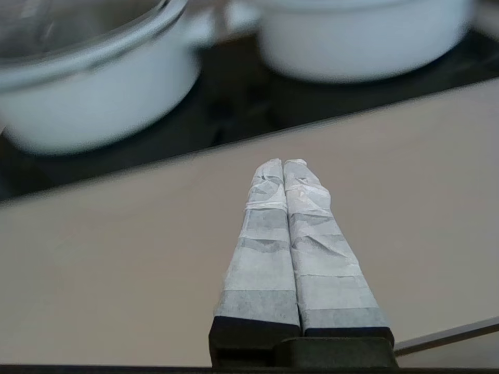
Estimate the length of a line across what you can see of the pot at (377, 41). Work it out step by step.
Actual span ≈ 29.0 cm
Edge pixels: (259, 41), (458, 41)
Span in the image = 458 - 259 = 199 px
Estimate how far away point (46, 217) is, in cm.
38.9
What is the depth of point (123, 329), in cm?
27.7
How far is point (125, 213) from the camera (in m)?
0.371
